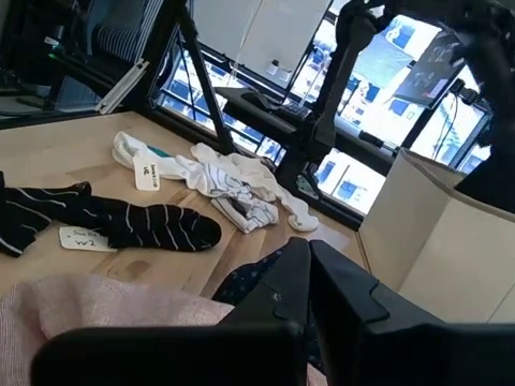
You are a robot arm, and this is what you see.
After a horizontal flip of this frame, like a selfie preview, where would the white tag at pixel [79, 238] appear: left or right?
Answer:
right
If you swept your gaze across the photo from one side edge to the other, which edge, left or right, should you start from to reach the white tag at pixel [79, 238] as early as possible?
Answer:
left
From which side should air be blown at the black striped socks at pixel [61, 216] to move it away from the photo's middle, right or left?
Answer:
right
